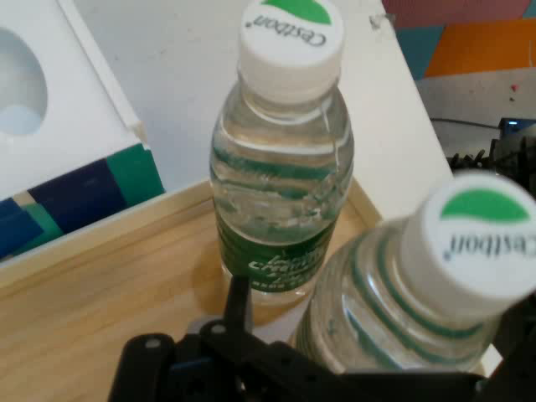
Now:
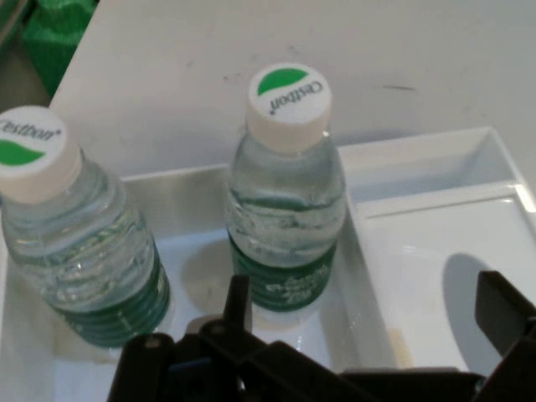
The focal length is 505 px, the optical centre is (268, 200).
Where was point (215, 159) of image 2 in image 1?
out of view
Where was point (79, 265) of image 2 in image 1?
out of view
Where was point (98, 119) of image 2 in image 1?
out of view
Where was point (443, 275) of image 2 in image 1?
out of view
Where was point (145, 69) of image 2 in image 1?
out of view
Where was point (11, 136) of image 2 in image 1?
out of view
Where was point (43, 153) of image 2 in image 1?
out of view
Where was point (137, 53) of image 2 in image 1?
out of view
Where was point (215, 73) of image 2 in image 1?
out of view
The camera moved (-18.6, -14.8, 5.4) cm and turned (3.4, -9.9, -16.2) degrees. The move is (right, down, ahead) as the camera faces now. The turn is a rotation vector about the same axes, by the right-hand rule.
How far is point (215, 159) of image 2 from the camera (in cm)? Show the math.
Match in image 1: out of view, so can't triangulate
Estimated depth: about 40.3 cm
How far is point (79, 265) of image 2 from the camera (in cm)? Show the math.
Match in image 1: out of view, so can't triangulate
Estimated depth: about 20.9 cm
